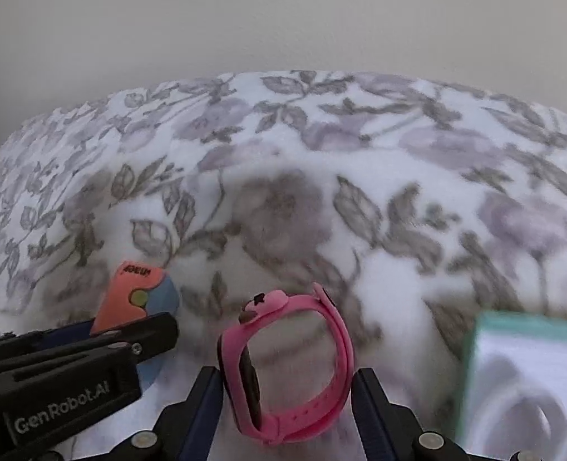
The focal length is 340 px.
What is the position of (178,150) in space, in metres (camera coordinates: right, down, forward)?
(-0.092, -0.073, 0.291)

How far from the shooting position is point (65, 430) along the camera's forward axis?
6.5 cm

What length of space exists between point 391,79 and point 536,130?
0.448 feet

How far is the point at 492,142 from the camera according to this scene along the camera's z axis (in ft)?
0.712

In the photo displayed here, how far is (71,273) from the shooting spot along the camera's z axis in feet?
0.770

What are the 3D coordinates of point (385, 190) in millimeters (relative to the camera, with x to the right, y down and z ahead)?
(63, -26, 207)

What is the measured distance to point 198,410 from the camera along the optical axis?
0.279ft

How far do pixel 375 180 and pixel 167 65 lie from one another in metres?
0.332

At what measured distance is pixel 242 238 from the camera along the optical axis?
21.2 centimetres

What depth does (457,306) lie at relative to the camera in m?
0.155

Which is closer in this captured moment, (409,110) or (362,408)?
(362,408)

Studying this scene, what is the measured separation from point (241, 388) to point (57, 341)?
0.106m

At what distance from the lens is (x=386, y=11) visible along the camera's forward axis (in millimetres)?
259

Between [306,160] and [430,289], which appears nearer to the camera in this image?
[430,289]

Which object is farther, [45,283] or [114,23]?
[114,23]

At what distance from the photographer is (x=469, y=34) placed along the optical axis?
0.239 m

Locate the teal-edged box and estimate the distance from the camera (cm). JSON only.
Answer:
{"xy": [555, 393], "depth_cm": 11.2}

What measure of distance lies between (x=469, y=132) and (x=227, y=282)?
0.678 feet

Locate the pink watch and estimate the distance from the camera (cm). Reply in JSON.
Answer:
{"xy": [289, 371], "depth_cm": 15.6}
